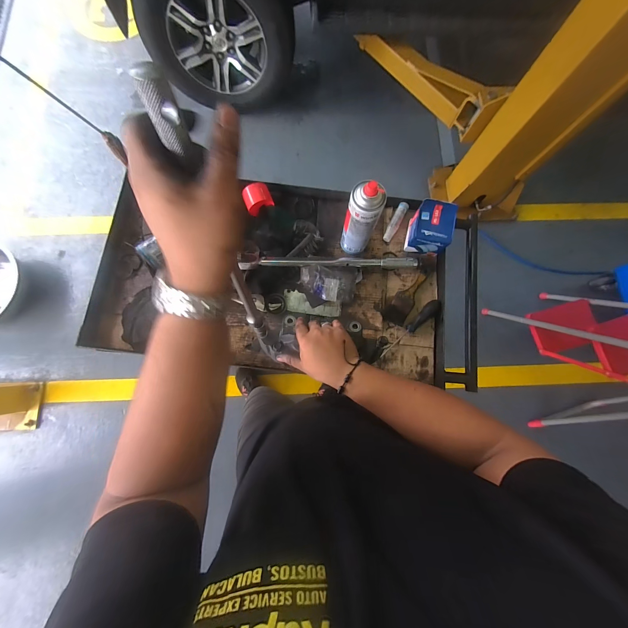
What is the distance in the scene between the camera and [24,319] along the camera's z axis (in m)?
1.372

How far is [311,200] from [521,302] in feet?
4.651

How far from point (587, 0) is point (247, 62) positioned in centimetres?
141.9

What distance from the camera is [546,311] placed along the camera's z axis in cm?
123.0

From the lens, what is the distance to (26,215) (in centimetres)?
146.7

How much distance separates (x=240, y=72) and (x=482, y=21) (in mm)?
1273

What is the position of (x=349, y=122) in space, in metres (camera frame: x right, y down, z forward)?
(0.227, -1.207, 1.702)

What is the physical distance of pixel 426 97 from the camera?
4.798ft

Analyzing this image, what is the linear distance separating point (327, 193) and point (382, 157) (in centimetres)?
135.0

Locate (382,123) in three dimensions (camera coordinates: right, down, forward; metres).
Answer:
(0.428, -1.183, 1.677)

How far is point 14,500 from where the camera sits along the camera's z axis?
131.0cm

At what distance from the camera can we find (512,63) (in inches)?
55.34

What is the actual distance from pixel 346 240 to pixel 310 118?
154.9cm

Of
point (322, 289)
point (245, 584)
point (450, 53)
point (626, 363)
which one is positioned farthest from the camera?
point (450, 53)

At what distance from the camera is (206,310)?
0.213 meters

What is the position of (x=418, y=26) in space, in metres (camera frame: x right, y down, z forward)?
(0.547, -1.499, 1.403)

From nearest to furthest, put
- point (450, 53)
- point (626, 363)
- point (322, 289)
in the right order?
point (322, 289)
point (626, 363)
point (450, 53)

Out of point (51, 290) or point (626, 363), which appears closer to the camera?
point (626, 363)

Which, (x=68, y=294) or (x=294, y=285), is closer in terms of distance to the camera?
(x=294, y=285)

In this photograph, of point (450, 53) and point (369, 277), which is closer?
point (369, 277)

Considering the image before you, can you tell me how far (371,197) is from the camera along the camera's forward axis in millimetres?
474

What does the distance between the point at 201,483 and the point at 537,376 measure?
4.941 feet

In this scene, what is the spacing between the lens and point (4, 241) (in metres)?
1.404
